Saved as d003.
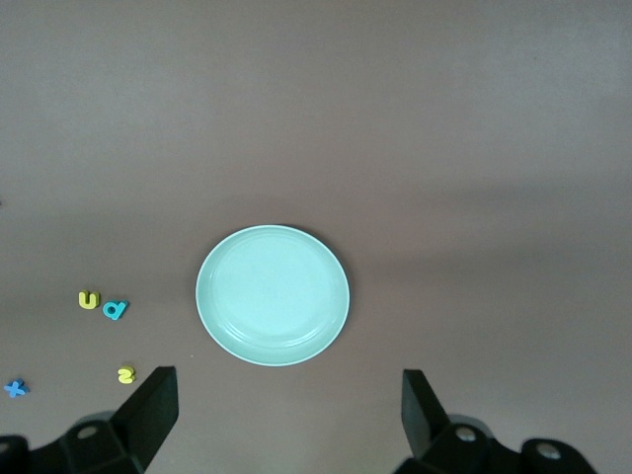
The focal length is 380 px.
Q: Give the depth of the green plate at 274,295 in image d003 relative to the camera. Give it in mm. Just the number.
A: 515
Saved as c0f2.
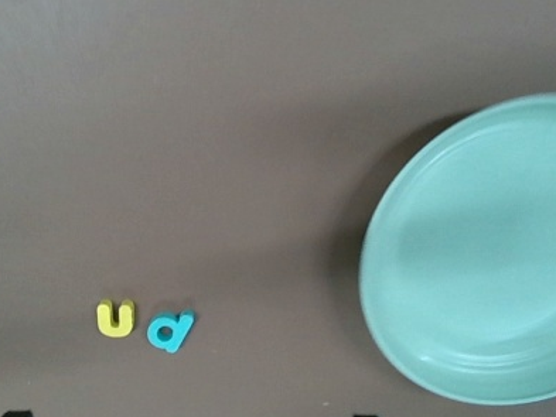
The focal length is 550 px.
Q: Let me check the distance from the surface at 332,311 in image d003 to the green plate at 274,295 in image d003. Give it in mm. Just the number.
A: 81
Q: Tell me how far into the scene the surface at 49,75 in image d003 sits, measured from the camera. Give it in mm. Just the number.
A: 446
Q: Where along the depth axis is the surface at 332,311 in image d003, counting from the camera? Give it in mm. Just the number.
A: 511
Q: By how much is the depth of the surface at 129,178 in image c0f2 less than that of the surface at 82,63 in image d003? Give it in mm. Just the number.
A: 108
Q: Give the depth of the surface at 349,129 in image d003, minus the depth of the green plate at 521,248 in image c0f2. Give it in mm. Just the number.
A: 100
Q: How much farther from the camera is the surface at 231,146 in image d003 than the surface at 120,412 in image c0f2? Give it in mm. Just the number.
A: 81
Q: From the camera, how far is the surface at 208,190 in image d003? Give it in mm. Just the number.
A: 480
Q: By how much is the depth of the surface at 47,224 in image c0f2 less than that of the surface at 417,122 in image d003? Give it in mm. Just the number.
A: 113
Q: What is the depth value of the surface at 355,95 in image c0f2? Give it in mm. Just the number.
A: 326
